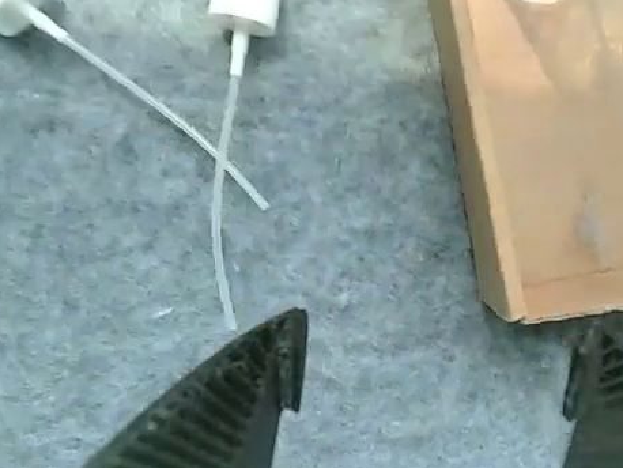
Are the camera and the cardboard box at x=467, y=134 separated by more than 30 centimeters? no
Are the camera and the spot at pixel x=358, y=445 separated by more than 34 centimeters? no
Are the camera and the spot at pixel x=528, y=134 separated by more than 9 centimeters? yes
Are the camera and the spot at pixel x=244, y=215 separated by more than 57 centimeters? no
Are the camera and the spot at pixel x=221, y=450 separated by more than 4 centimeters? yes
